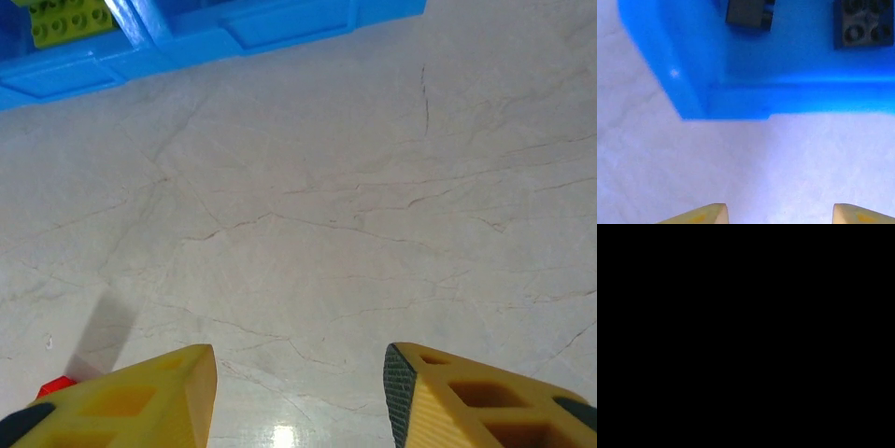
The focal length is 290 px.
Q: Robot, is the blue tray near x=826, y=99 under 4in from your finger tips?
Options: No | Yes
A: Yes
